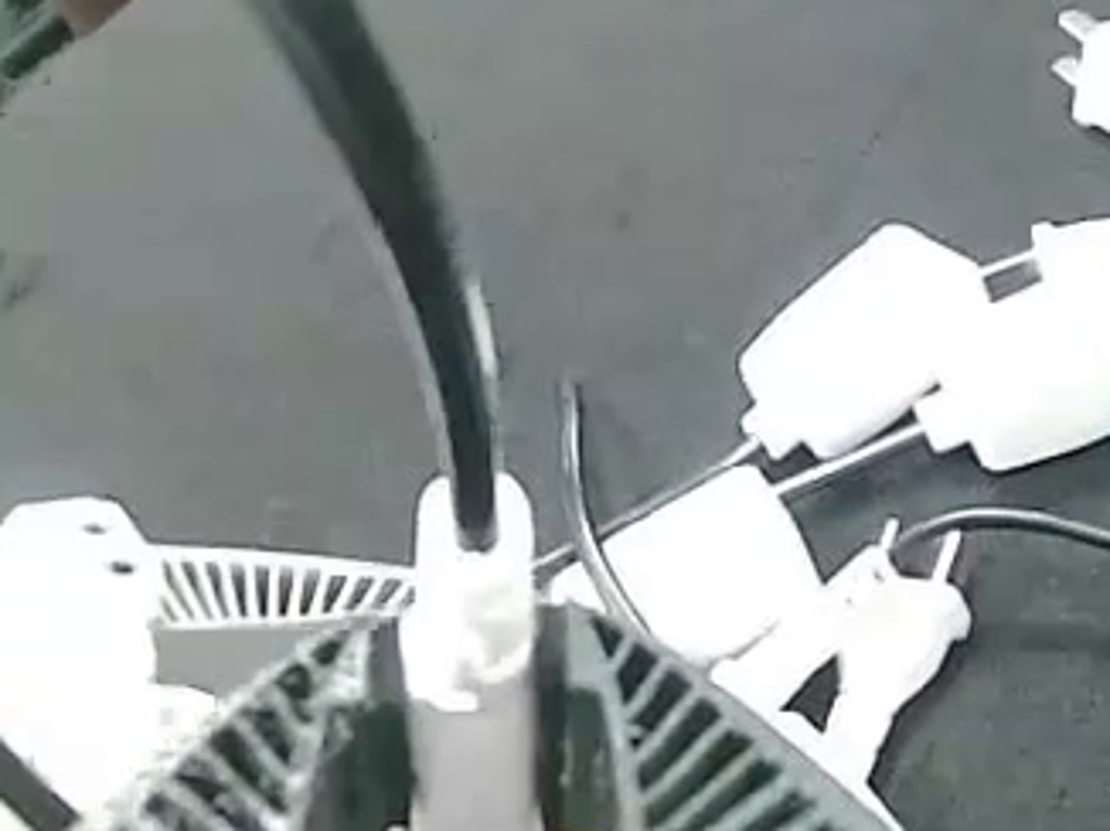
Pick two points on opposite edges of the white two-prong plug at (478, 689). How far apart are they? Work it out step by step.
Physical span: about 1.0 cm
Edge pixels: (407, 691), (537, 688)
Span in the image = sqrt((537 - 407)^2 + (691 - 688)^2) = 130 px
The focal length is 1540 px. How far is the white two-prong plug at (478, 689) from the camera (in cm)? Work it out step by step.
Depth = focal length * physical span / span in the image = 1540 * 1.0 / 130 = 11.8 cm
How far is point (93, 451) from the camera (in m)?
0.458
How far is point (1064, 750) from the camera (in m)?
0.265
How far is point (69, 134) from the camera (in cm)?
62.9
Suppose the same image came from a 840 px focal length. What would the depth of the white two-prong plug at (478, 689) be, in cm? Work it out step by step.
Depth = focal length * physical span / span in the image = 840 * 1.0 / 130 = 6.5 cm
